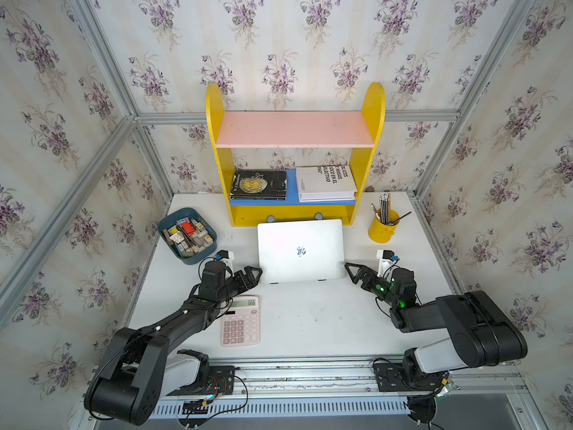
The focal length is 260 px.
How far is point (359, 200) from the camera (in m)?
1.00
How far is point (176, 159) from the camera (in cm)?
113.8
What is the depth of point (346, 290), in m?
0.92
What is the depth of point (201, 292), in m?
0.69
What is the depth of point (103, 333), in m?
0.81
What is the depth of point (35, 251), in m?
0.57
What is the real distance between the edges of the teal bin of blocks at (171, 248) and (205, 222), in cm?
16.1
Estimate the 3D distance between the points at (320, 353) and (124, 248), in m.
0.77
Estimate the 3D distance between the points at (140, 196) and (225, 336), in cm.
63.8
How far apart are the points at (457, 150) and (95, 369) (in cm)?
144.7
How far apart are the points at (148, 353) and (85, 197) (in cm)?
49.6
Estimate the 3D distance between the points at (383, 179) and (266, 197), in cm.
59.5
